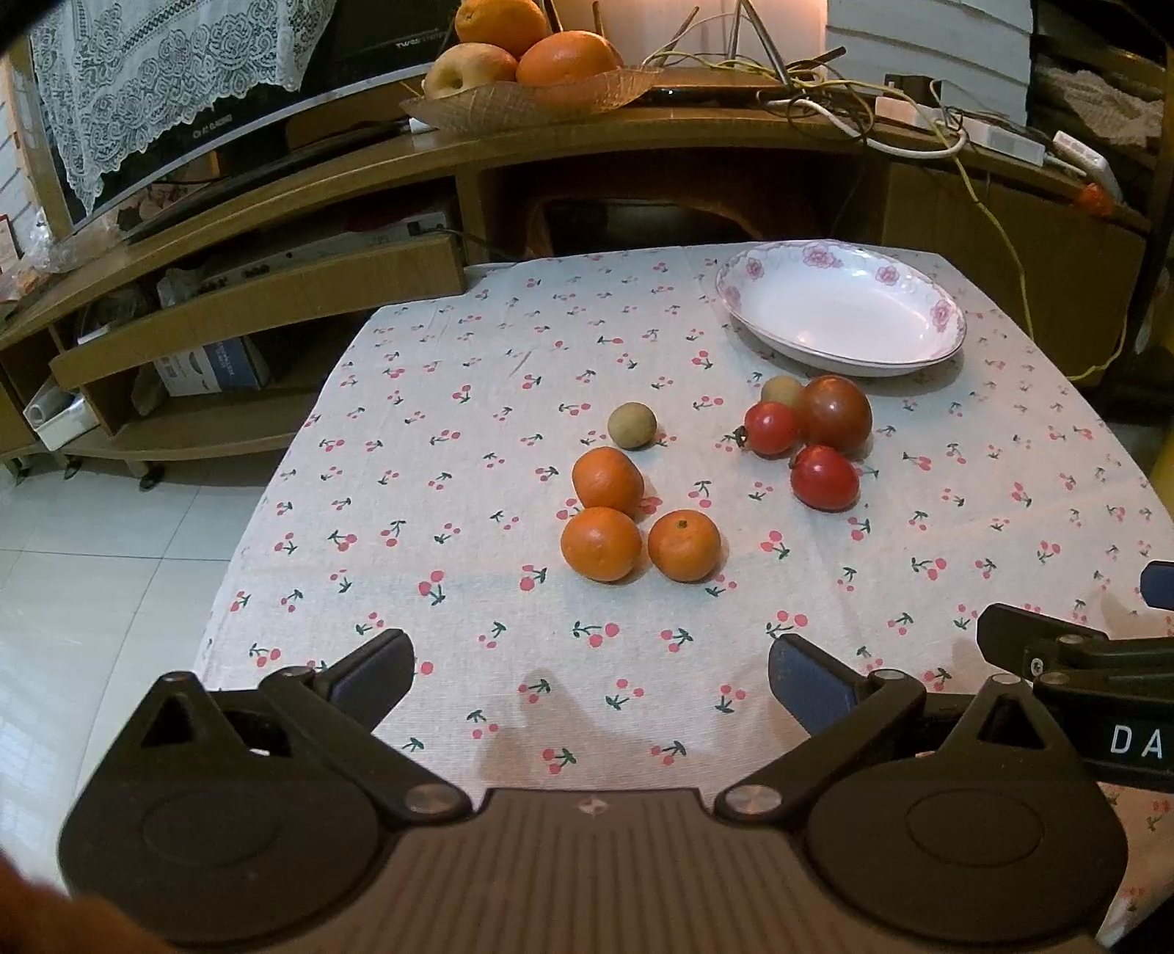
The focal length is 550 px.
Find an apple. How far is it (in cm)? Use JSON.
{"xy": [469, 70], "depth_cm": 32.7}
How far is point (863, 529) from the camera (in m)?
0.24
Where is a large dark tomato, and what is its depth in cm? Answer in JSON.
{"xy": [836, 412], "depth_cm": 25.0}
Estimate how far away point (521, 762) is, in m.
0.18
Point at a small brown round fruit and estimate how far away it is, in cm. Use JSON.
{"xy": [632, 425], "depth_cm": 28.1}
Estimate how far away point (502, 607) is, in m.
0.23
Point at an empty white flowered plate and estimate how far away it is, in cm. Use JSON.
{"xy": [839, 309], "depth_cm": 35.8}
